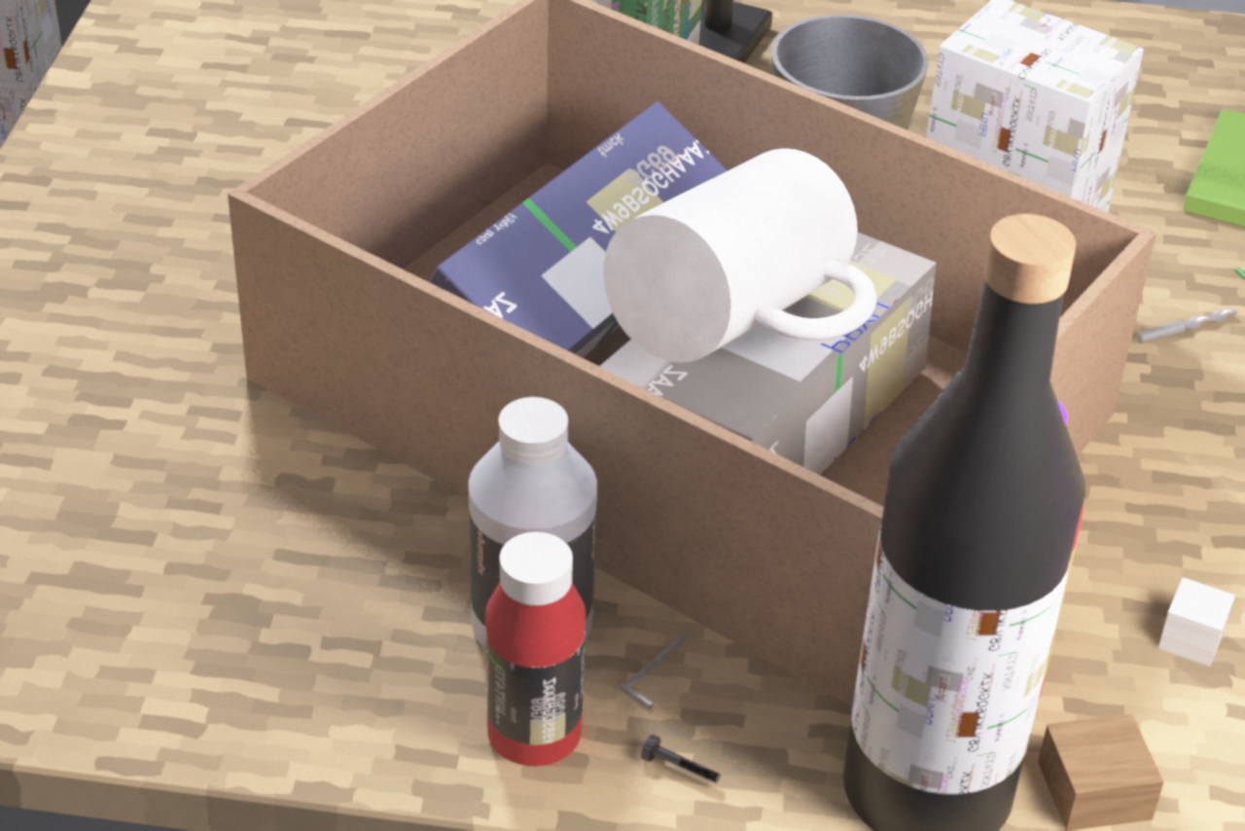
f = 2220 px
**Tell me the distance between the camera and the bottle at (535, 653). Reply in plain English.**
Estimated at 93.9cm.

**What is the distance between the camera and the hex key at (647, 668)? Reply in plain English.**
Maybe 102.9cm.

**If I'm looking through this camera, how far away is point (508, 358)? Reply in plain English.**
Point (508, 358) sits about 103.6cm away.

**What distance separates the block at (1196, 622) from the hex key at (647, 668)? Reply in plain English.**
Best guess: 25.6cm.

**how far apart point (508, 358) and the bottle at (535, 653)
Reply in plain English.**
16.1cm

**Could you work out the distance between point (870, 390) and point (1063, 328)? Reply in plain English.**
About 12.9cm, straight-line.

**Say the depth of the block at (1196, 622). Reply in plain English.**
It's about 103.3cm away.

